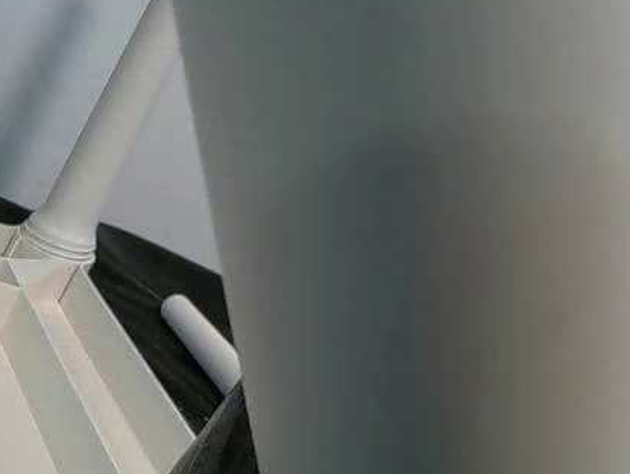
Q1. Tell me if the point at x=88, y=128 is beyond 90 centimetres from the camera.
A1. No

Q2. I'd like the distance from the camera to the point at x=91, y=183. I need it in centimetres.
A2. Estimated at 45.9 centimetres.

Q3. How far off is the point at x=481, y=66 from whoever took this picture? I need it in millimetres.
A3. It's about 53 millimetres away.

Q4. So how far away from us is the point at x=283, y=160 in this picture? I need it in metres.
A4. 0.058 metres.

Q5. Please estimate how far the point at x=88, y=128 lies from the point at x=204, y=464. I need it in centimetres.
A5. Roughly 43.2 centimetres.

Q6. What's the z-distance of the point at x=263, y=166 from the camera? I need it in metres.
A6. Approximately 0.059 metres.

